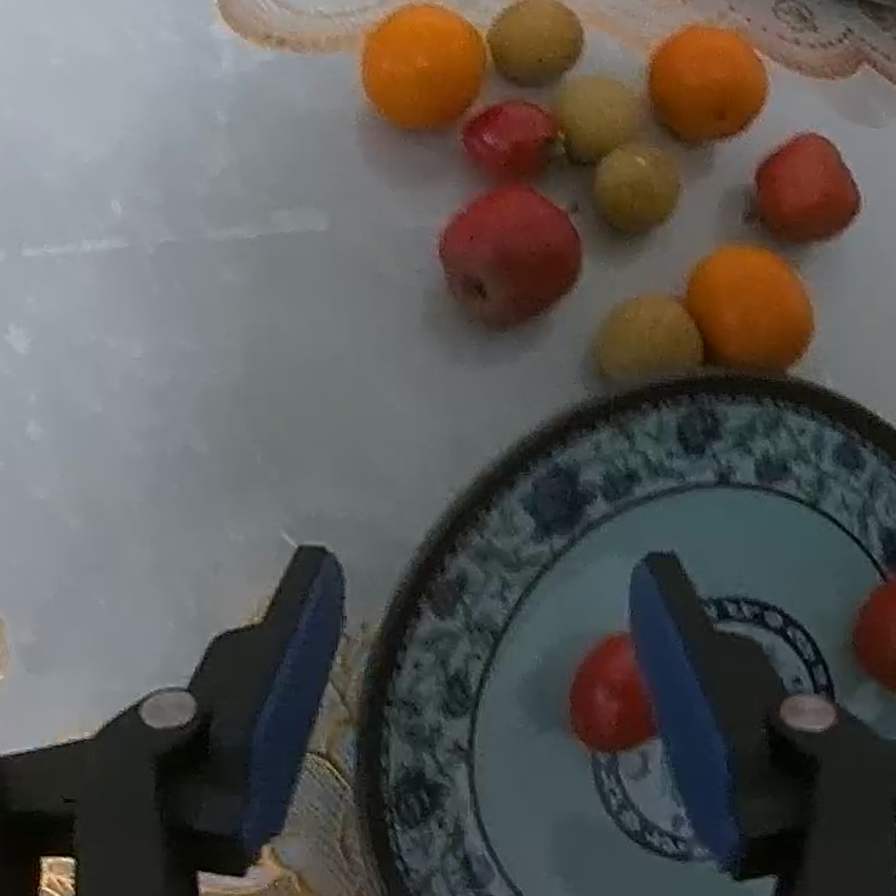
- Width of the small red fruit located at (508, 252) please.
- About 3 centimeters, judging by the image.
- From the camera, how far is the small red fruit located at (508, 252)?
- 16 centimeters from the camera.
